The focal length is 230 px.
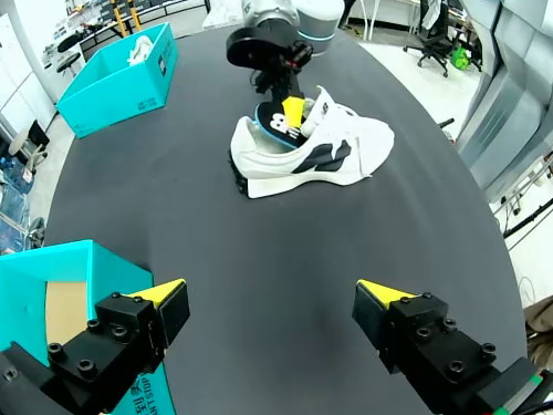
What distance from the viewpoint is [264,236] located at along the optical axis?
1.111 feet

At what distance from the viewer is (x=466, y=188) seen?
367 millimetres

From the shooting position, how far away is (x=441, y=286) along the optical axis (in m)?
0.29

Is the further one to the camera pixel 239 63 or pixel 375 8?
pixel 375 8

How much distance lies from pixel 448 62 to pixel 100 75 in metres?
3.96

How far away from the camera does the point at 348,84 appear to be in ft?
1.71

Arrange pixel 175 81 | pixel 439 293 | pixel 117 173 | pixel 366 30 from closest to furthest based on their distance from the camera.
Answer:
1. pixel 439 293
2. pixel 117 173
3. pixel 175 81
4. pixel 366 30

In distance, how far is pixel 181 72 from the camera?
22.93 inches

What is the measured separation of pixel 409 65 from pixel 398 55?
25.2cm

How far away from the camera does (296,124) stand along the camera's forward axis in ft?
0.98

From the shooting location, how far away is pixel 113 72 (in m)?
0.62

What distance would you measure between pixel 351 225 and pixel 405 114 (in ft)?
1.11

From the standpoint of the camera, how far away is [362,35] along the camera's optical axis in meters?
2.37

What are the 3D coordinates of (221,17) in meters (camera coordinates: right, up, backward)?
(-0.622, 2.169, -1.964)

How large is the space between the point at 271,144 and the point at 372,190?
18.5 centimetres

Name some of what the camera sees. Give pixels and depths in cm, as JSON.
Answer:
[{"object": "shoe", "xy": [330, 146], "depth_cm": 32.4}]

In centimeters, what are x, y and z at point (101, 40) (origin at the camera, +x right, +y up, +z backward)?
(-239.3, 223.8, -186.1)

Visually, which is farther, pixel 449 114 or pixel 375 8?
pixel 375 8
